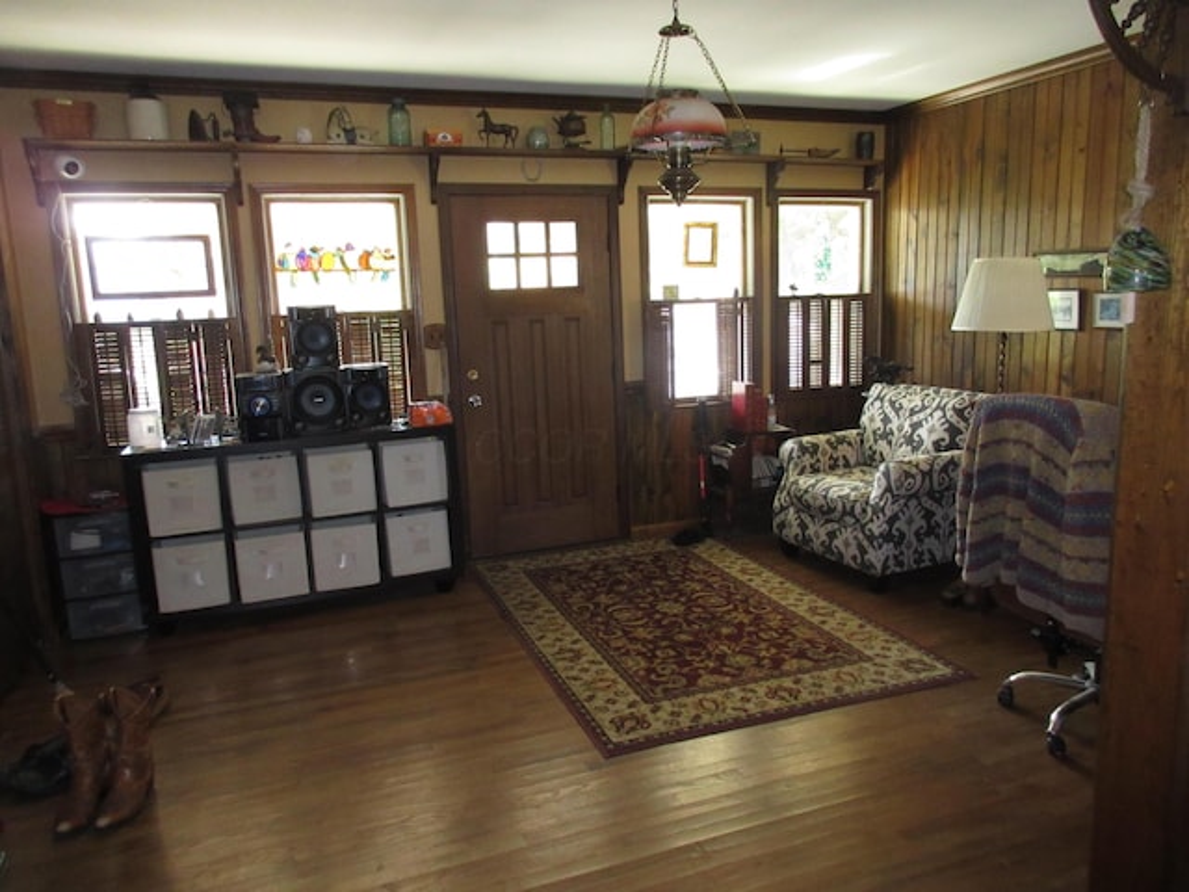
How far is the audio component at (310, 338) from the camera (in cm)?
401.2
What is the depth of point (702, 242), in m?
5.145
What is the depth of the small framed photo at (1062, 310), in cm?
413.3
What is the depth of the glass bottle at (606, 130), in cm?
472.7
